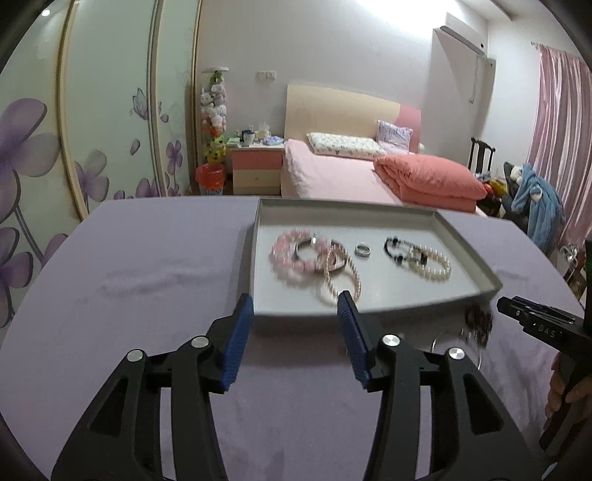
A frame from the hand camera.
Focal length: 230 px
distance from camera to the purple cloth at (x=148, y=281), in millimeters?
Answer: Roughly 220 millimeters.
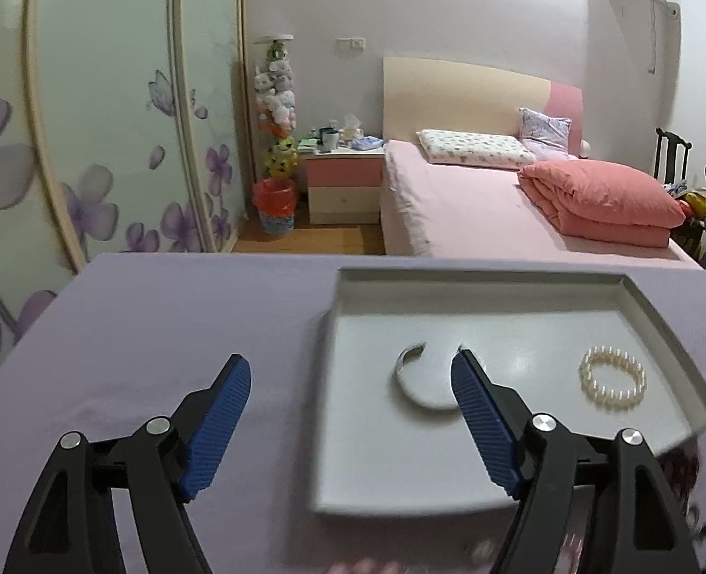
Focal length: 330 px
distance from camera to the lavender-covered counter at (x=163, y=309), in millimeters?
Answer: Roughly 294 millimeters.
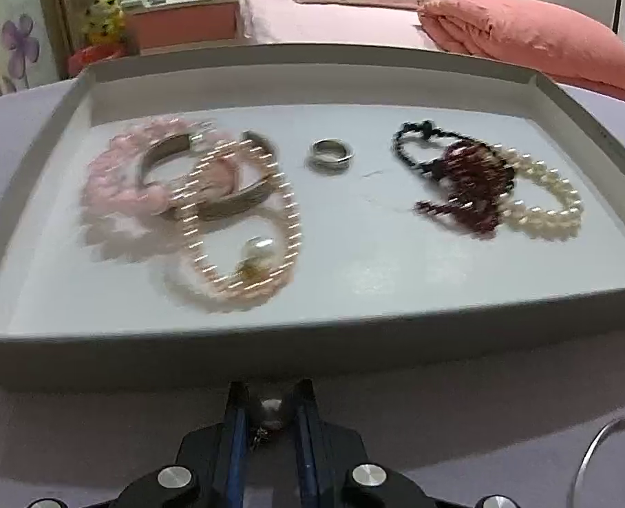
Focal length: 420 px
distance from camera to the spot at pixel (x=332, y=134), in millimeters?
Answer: Roughly 227 millimeters.
